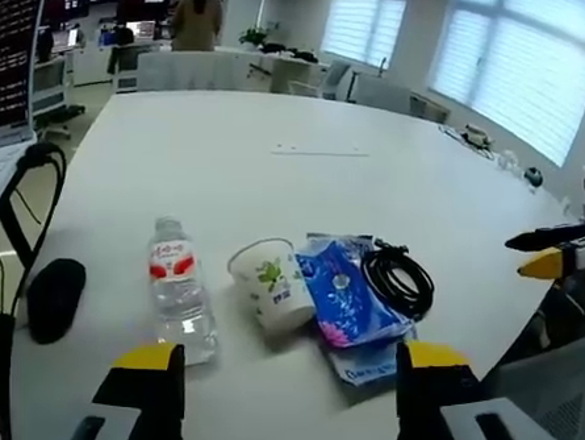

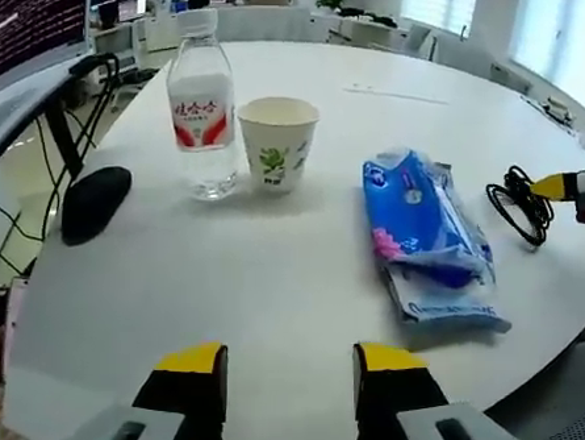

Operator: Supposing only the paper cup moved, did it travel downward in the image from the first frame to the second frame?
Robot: No.
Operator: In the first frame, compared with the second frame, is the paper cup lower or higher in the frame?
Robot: Lower.
